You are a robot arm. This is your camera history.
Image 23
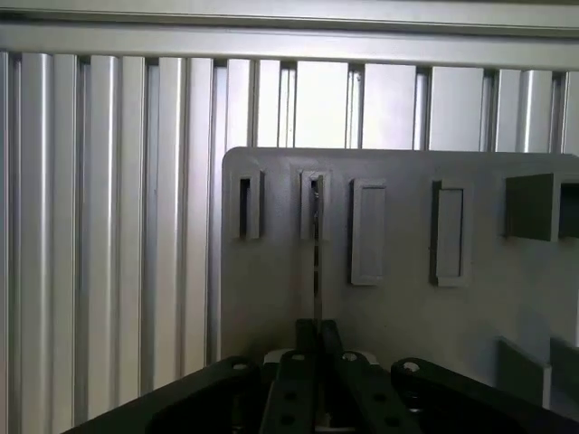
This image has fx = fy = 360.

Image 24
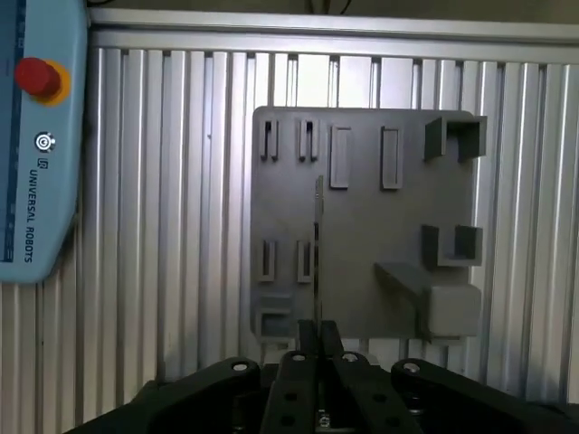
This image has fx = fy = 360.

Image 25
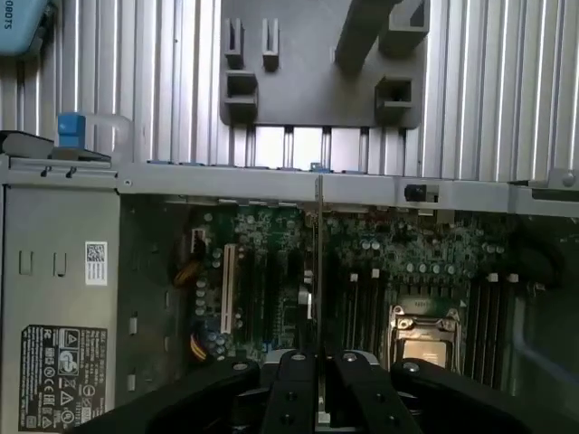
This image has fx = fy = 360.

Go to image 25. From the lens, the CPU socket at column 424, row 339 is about 0.353m away.
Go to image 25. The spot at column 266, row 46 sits 0.338m from the camera.
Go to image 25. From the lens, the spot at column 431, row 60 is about 0.369m away.
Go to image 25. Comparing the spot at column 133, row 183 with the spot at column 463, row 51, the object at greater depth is the spot at column 463, row 51.
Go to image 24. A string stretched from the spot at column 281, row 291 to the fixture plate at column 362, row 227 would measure 0.097m.
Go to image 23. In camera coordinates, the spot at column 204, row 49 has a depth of 0.206m.
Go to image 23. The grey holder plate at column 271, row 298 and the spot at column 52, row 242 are 0.134m apart.
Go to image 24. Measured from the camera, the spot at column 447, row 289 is 0.199m away.
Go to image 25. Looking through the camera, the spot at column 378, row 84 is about 0.345m away.
